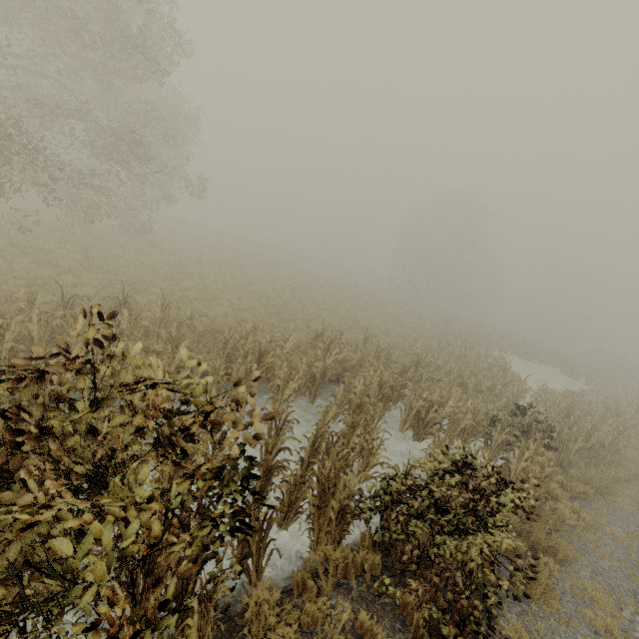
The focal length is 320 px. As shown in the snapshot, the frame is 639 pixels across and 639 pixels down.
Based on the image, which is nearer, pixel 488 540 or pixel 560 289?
pixel 488 540

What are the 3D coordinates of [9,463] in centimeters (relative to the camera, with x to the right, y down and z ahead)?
(-237, 110, 245)

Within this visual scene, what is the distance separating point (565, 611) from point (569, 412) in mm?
11575

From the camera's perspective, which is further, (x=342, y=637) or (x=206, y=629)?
(x=342, y=637)

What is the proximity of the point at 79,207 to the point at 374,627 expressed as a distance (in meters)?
20.8

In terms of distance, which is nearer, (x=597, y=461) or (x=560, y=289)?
(x=597, y=461)

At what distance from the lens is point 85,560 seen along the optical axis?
4527 mm

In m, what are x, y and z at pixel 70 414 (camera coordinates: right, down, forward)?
(-2.30, 0.88, 2.95)

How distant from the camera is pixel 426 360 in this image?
15.7m

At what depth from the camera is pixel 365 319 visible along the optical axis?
24.2m

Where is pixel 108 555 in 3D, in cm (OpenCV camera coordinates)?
(-149, 166, 225)

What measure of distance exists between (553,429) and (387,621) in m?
9.03

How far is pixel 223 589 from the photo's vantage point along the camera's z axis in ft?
11.8

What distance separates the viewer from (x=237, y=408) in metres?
3.00

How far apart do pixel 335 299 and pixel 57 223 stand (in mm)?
20188

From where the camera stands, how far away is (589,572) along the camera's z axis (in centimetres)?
705

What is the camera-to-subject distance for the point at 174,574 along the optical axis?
6.87 feet

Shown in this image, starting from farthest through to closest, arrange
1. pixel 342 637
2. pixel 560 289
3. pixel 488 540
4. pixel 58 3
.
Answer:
pixel 560 289 > pixel 58 3 > pixel 488 540 > pixel 342 637

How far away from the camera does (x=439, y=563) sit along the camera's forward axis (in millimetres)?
4711

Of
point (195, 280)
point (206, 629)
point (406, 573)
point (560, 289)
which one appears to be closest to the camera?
point (206, 629)

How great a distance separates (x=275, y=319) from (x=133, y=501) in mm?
13768

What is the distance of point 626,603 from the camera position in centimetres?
648
